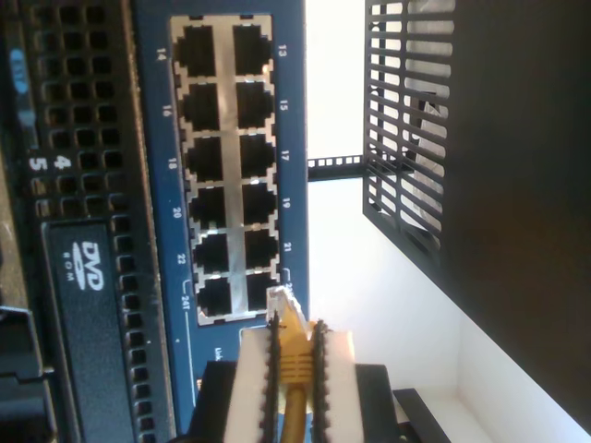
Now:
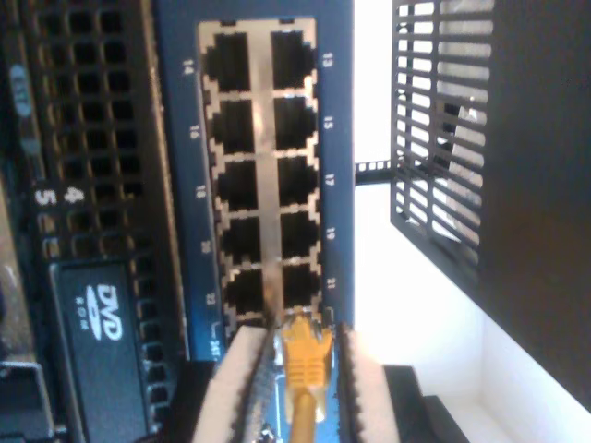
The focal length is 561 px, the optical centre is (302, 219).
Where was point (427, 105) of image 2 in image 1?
[396, 100]
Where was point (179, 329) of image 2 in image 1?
[154, 282]
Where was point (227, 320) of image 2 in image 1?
[196, 278]
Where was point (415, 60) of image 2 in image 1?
[386, 57]
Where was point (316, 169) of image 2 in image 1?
[273, 146]
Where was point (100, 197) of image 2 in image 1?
[84, 164]
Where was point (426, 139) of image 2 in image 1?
[395, 133]
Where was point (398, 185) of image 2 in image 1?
[370, 177]
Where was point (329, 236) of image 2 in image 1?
[285, 205]
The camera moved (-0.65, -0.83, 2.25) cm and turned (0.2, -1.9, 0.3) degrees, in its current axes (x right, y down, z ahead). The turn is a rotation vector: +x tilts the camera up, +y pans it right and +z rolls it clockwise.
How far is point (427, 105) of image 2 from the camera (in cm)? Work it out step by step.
Same point in image 1: (396, 100)
Lens distortion: small
With the camera's turn undone = (396, 100) rotated by (-0.2, 1.9, -0.3) degrees = (415, 101)
Parallax in x = 415 - 427 = -12 px
Pixels from centre = 415 - 302 = 113 px
Depth = (focal length * move right - pixels from centre * move ahead) / parallax = (561 * (-0.65) - 113 * 2.25) / (-12) = (-364.65 - 254.25) / (-12) = -618.9 / (-12) = 51.6 cm
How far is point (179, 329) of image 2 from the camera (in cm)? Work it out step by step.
Same point in image 1: (154, 282)
Lens distortion: small
With the camera's turn undone = (154, 282) rotated by (-0.2, 1.9, -0.3) degrees = (174, 284)
Parallax in y = 284 - 329 = -45 px
Pixels from centre = 284 - 219 = 65 px
Depth = (focal length * move down - pixels from centre * move ahead) / parallax = (561 * (-0.83) - 65 * 2.25) / (-45) = (-465.63 - 146.25) / (-45) = -611.88 / (-45) = 13.6 cm
